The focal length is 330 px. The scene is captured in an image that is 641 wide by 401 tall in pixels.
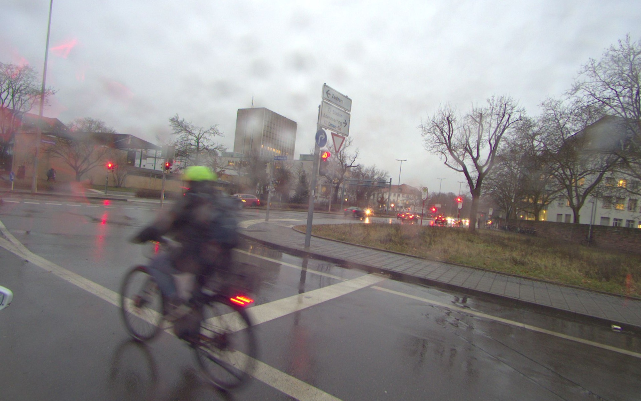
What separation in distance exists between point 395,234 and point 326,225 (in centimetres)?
400

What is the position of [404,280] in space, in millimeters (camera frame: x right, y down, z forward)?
(2102, 1730, 8344)

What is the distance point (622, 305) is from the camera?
7.59 m

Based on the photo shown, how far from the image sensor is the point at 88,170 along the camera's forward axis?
4108cm

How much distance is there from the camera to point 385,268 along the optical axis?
887 centimetres

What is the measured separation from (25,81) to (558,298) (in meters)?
18.5

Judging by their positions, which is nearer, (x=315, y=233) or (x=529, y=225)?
(x=315, y=233)

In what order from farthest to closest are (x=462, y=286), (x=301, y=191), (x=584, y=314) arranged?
(x=301, y=191), (x=462, y=286), (x=584, y=314)

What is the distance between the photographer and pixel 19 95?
40.7 ft

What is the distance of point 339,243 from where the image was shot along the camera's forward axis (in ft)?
40.7

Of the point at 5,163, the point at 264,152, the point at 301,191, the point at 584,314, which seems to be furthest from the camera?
the point at 301,191

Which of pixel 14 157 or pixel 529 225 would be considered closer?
pixel 14 157

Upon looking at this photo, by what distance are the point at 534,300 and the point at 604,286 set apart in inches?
140

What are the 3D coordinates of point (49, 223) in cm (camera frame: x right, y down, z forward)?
(-890, 43, 1075)

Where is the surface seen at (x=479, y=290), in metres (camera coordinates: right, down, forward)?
(3.66, 1.80, 7.64)

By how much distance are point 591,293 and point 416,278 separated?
4604 millimetres

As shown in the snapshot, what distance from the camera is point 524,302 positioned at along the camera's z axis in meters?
7.04

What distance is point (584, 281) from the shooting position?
9.58 metres

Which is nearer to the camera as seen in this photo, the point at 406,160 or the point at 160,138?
the point at 160,138

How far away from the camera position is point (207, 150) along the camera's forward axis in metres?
55.4

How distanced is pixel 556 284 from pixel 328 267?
634cm

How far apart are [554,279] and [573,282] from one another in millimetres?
448

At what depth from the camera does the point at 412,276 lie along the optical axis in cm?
835
